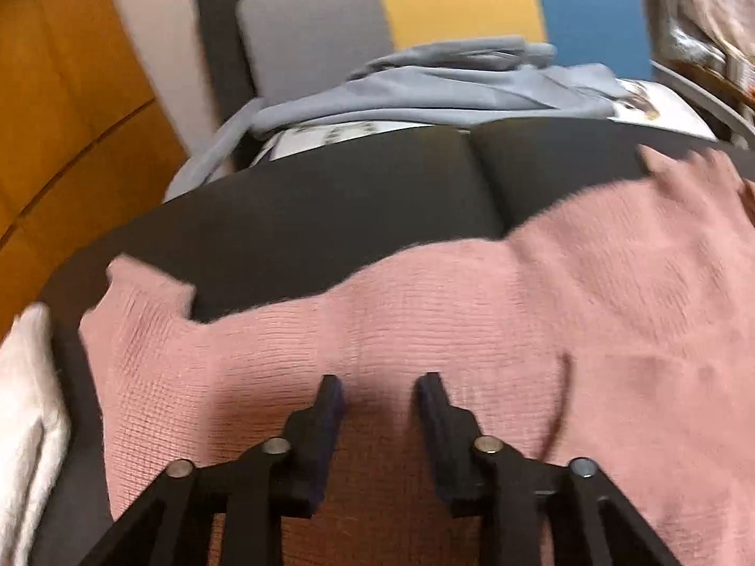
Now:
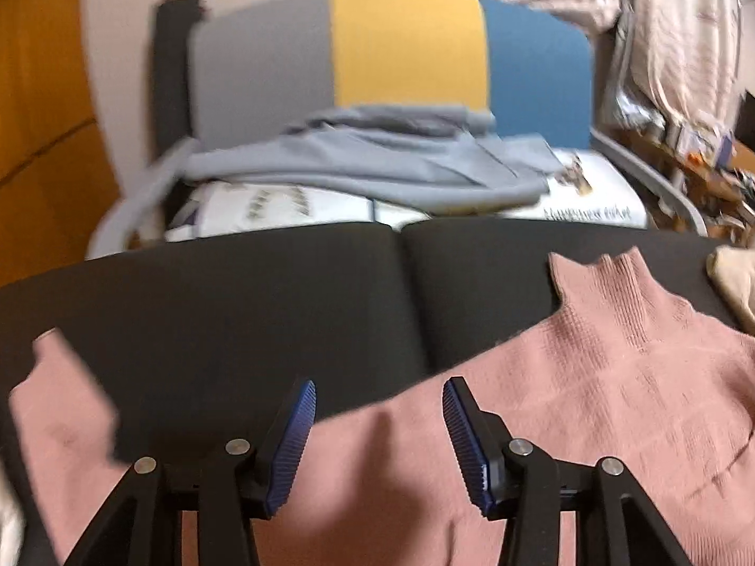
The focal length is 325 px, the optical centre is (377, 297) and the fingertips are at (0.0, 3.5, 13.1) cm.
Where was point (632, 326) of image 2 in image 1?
[725, 208]
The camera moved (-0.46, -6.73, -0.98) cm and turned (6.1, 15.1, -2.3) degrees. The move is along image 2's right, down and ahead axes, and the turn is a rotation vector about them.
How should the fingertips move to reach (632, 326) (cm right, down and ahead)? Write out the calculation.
Match in image 1: (725, 208)
Lens distortion: too large to triangulate
Estimated depth ≈ 20.7 cm
Right of the camera ≈ 20.9 cm
Down from the camera ≈ 2.3 cm
From the fingertips = (right, down, depth) − fingertips = (20.9, 2.3, 20.7) − (0.0, 3.5, 13.1) = (20.9, -1.2, 7.6) cm
Between the fingers? no
